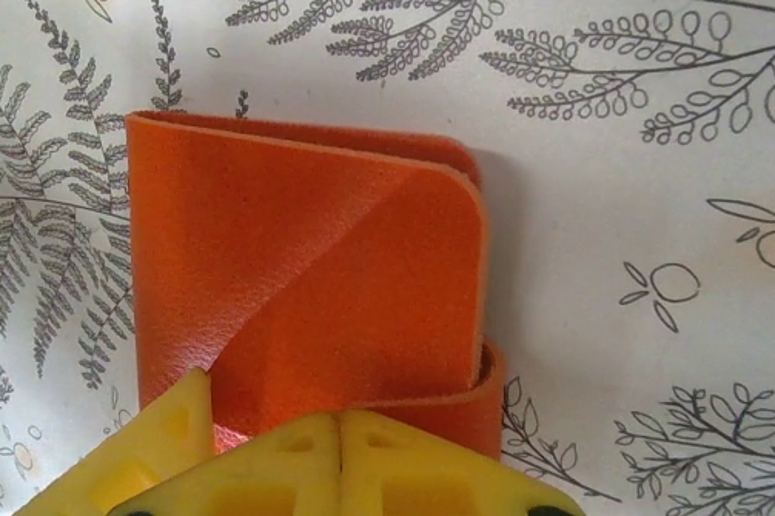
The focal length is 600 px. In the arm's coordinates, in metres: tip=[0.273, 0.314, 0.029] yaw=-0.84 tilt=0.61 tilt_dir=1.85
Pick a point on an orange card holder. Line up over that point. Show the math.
Orange card holder: pixel (308, 259)
Spot straight below the gripper: (393, 392)
Offset right in the picture ≈ -0.007 m
Offset up in the picture ≈ 0.028 m
Picture right, in the arm's axes = (cos(yaw), sin(yaw)) = (cos(-0.84), sin(-0.84)) = (0.667, -0.745)
Picture up, in the arm's axes = (-sin(yaw), cos(yaw)) = (0.745, 0.667)
Move = offset right × picture right + offset up × picture up = -0.007 × (0.667, -0.745) + 0.028 × (0.745, 0.667) = (0.016, 0.024) m
Target = tip + move = (0.273, 0.314) + (0.016, 0.024) = (0.289, 0.338) m
Length of the move = √(0.016² + 0.024²) = 0.029 m
Already lined up (within 0.02 m)? 0.029 ≥ 0.02, so no
